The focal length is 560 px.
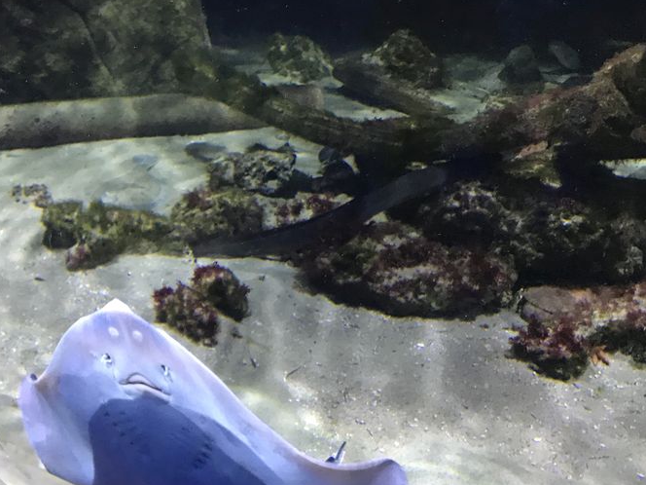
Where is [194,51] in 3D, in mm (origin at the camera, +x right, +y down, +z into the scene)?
(-2043, -2995, 8740)

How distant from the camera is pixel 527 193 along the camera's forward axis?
5533mm

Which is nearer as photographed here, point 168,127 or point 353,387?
point 353,387

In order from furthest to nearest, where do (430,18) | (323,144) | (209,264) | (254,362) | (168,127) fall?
(430,18)
(168,127)
(323,144)
(209,264)
(254,362)

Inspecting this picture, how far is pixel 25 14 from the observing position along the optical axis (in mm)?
7215

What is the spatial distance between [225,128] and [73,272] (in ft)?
13.3

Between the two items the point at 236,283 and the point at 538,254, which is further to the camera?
the point at 538,254

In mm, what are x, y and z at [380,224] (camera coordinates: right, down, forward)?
(539, -166, 5498)

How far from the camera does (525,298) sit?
515 cm

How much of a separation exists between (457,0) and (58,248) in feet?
32.5

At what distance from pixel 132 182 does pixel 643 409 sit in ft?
16.7

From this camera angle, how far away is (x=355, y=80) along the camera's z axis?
961 centimetres

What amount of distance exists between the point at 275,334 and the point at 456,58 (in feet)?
27.8

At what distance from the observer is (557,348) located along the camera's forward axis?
4.56 metres

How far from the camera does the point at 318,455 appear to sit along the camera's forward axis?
10.8ft

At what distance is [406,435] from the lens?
148 inches

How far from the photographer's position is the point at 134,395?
138cm

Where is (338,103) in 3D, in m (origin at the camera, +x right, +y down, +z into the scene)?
(0.21, -2.17, 9.00)

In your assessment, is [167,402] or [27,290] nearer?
[167,402]

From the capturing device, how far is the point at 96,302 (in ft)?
13.5

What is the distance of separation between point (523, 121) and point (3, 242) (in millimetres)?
4871

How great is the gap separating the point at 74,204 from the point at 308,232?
2.25m

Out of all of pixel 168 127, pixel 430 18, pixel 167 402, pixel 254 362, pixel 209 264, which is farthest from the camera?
pixel 430 18
